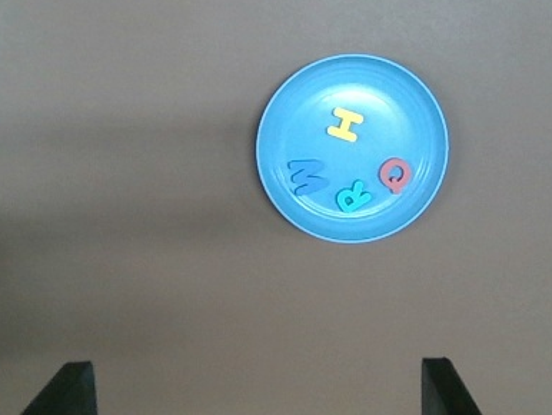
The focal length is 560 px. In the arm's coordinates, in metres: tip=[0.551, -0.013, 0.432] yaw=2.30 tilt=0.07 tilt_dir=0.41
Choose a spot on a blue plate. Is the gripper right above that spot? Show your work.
Blue plate: pixel (352, 145)
Where the gripper would land: (291, 146)
Gap right in the image ≈ 0.065 m
Gap up in the image ≈ 0.001 m
Image right, in the arm's axes = (cos(yaw), sin(yaw)) = (cos(2.30), sin(2.30)) = (-0.666, 0.746)
Image up, in the arm's axes = (-sin(yaw), cos(yaw)) = (-0.746, -0.666)
Move = gap right × image right + gap up × image up = 0.065 × (-0.666, 0.746) + 0.001 × (-0.746, -0.666) = (-0.044, 0.048) m
Goal = tip + move = (0.551, -0.013) + (-0.044, 0.048) = (0.507, 0.035) m
Length of the move = √((-0.044)² + 0.048²) = 0.065 m
Lined up (within 0.02 m)? 0.065 ≥ 0.02, so no
